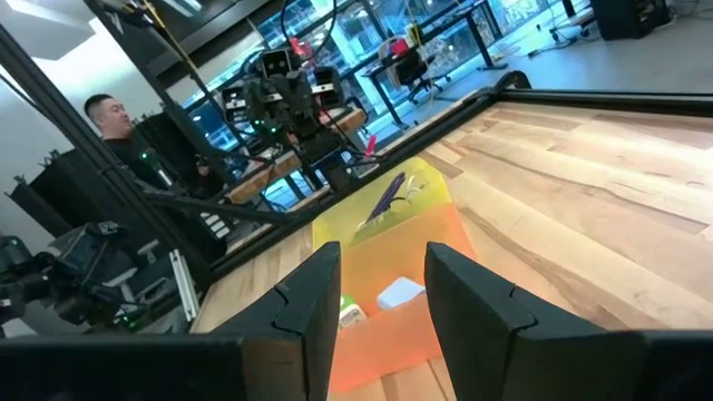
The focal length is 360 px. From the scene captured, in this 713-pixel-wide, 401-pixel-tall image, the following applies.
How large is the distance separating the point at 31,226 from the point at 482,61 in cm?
477.9

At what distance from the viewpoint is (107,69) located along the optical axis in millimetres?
3101

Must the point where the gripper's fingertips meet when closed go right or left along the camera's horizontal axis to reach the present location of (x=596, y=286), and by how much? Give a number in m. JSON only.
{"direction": "right", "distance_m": 0.170}

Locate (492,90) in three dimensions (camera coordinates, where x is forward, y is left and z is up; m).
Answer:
(0.752, -0.286, 0.228)

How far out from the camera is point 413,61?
13.139 ft

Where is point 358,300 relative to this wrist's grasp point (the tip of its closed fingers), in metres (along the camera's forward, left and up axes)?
(0.321, 0.007, -0.099)

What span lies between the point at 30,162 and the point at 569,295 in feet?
13.95

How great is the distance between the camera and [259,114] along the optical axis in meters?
0.54

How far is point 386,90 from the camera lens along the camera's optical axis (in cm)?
402.7

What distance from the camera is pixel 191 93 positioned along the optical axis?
322.2 centimetres

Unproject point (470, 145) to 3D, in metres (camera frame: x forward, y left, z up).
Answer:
(0.636, -0.202, 0.097)

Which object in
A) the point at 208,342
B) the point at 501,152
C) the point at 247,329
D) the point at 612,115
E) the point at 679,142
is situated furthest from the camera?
the point at 501,152

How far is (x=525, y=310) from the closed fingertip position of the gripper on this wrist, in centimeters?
4.8

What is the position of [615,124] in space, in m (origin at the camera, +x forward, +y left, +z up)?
(0.437, -0.317, 0.093)

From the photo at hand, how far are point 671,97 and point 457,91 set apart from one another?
3.92 metres

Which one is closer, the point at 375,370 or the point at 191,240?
the point at 375,370

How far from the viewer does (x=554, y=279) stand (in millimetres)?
298

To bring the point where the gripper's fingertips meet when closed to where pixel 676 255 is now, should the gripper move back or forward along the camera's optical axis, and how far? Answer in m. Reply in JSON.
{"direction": "forward", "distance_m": 0.146}

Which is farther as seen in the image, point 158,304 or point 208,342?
point 158,304

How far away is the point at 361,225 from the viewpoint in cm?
53.2

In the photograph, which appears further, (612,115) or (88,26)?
(88,26)

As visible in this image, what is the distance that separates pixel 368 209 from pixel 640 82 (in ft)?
8.27

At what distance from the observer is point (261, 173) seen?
72.01 inches

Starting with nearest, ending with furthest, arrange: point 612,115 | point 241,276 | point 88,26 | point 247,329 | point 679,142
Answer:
1. point 247,329
2. point 679,142
3. point 612,115
4. point 241,276
5. point 88,26

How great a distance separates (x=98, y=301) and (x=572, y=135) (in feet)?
3.06

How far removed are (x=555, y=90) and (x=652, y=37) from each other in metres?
2.99

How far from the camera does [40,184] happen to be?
2.99 metres
